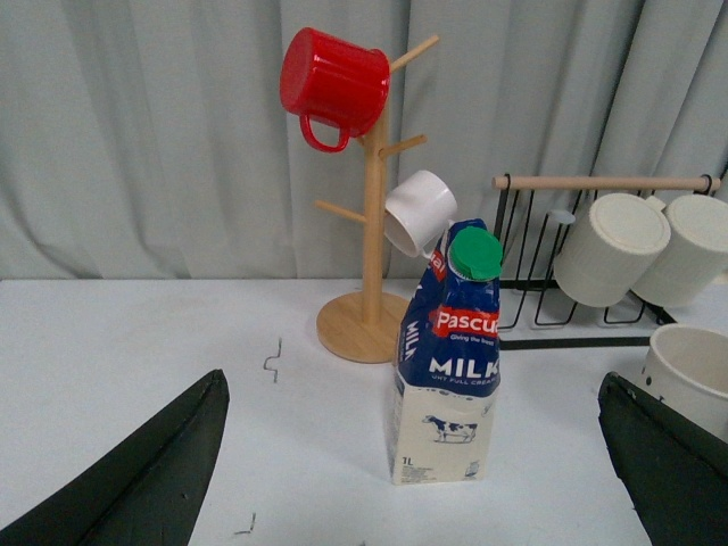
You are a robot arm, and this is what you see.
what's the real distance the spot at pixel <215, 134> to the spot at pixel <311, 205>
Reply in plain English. The distance separating the spot at pixel <215, 134> and the spot at pixel <311, 205> is roughly 130 millimeters.
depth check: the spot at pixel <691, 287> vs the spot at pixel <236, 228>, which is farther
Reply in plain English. In terms of distance to the camera, between the spot at pixel <691, 287> and the spot at pixel <236, 228> the larger belongs to the spot at pixel <236, 228>.
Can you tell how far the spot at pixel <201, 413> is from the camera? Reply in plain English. The spot at pixel <201, 413> is at a depth of 85 millimeters.
